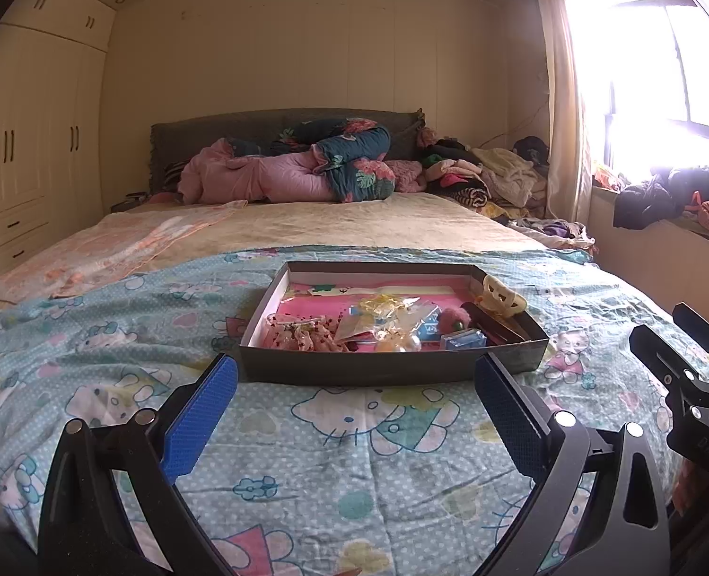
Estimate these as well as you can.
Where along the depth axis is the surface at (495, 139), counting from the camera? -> 217.0 cm.
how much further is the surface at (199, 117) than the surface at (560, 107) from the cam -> Close to 51.2 cm.
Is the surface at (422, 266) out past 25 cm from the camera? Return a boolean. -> true
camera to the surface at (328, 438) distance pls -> Maybe 19.8 cm.
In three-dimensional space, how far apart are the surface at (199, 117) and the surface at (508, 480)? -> I get 264.0 cm.
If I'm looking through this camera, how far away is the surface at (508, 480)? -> I'd estimate 15.5 cm.
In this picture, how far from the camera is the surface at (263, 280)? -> It's about 46.1 cm away.
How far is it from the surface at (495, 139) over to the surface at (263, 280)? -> My estimate is 258.9 cm.
